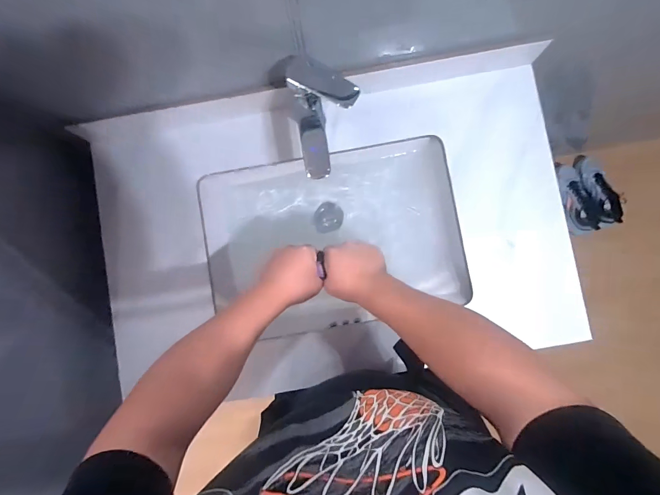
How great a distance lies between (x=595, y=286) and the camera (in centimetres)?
186.7

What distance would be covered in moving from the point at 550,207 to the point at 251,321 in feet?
1.72

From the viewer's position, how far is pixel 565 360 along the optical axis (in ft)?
6.41

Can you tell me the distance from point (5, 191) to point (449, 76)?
667mm

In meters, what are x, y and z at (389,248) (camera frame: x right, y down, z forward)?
(0.123, 0.003, 0.705)

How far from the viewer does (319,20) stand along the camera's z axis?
493mm

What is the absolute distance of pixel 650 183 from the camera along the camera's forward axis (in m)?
1.63

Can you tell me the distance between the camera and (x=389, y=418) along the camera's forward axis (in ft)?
1.03

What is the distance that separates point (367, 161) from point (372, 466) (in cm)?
53.0

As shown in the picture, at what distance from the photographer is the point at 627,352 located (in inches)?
69.89

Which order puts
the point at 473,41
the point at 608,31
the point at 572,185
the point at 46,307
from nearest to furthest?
the point at 46,307
the point at 473,41
the point at 572,185
the point at 608,31

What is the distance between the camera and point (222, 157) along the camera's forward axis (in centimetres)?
63.6

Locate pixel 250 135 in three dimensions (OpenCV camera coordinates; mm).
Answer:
(-150, -212, 644)

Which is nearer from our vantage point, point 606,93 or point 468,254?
point 468,254

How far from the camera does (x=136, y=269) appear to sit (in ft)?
1.93

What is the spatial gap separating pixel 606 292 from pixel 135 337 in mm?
2222

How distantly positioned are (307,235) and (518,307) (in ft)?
1.38

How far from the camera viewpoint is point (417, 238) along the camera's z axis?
669mm

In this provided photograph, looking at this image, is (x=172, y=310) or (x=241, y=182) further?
(x=241, y=182)

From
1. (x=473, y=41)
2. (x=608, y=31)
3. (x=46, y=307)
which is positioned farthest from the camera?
(x=608, y=31)

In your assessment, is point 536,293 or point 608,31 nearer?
point 536,293

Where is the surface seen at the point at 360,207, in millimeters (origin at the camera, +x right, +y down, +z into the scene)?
(64, -83, 706)

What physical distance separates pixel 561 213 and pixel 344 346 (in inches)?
17.01
